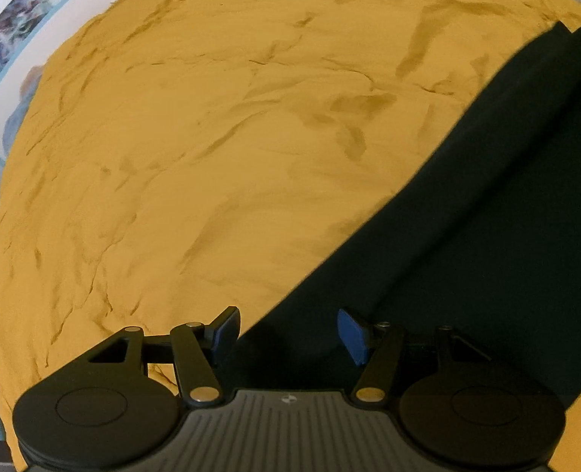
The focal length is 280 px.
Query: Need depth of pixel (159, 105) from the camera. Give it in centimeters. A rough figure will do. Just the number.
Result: 35
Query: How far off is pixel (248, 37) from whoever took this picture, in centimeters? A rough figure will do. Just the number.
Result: 34
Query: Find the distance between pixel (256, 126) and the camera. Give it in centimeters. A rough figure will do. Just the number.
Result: 25
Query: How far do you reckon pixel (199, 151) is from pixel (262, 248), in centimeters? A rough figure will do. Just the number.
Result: 13
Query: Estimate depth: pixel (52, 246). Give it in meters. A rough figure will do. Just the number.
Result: 0.33
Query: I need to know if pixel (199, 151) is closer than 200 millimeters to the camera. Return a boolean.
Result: false
